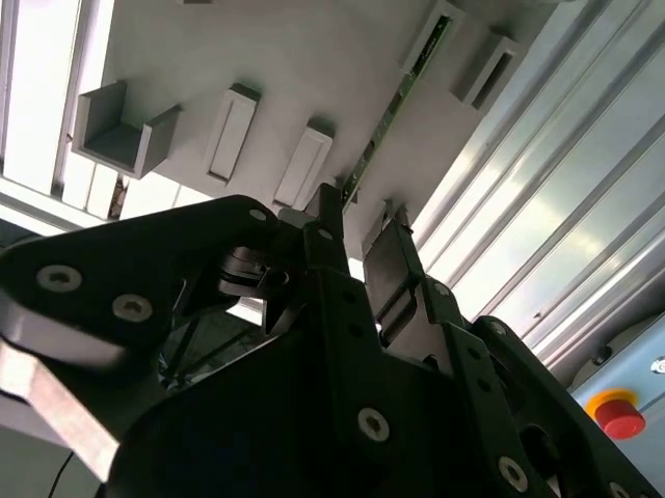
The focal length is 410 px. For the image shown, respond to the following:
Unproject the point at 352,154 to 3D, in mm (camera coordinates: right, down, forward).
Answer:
(13, -56, 250)

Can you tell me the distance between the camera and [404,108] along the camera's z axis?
0.23 m

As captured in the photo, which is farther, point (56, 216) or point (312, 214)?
point (56, 216)

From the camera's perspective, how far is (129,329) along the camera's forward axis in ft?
0.21

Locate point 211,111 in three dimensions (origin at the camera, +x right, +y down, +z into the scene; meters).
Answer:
(-0.070, -0.080, 0.241)

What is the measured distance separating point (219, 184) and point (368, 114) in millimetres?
101

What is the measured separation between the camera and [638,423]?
0.29 metres

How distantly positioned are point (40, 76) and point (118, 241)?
0.23 metres

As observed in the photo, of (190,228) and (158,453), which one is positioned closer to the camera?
(158,453)

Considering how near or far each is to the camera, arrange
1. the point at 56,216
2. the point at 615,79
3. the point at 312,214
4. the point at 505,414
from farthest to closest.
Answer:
1. the point at 56,216
2. the point at 615,79
3. the point at 312,214
4. the point at 505,414

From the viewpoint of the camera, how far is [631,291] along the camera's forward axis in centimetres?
30.2

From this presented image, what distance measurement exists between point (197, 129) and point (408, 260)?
0.17 meters

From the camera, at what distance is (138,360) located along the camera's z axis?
0.210 ft

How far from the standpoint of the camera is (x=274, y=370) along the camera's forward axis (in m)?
0.07

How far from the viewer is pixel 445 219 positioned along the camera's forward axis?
0.28 meters

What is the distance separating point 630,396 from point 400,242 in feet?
0.91

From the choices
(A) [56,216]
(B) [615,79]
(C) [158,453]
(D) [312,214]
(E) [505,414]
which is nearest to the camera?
(C) [158,453]

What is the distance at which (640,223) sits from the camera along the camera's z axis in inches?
10.78

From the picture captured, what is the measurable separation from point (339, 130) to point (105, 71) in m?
0.14

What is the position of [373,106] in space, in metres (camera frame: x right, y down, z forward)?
(0.024, -0.081, 0.235)

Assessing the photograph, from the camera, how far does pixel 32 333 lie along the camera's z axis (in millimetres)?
61

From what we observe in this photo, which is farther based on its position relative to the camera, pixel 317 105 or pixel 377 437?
pixel 317 105

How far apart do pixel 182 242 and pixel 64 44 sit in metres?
0.22
